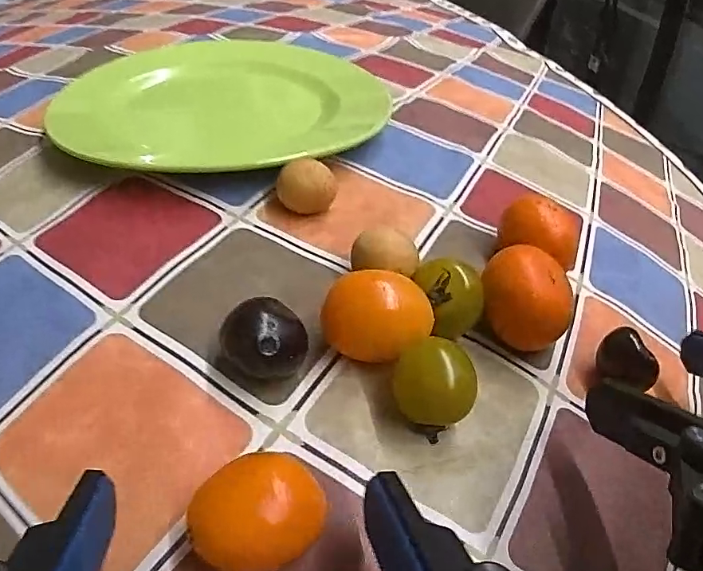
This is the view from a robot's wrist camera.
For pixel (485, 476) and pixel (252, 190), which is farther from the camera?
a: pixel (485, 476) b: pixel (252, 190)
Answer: b
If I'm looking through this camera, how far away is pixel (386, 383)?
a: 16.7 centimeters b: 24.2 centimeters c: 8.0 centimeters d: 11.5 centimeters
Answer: a
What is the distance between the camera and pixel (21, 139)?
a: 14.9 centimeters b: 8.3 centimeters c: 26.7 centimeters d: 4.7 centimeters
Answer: c
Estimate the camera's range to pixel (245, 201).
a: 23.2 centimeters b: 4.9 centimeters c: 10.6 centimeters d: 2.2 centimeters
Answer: a
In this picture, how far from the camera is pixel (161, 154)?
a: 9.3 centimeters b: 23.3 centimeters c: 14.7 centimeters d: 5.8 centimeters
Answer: b
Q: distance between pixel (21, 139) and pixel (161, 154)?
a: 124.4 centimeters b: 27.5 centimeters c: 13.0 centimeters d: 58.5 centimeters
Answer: c
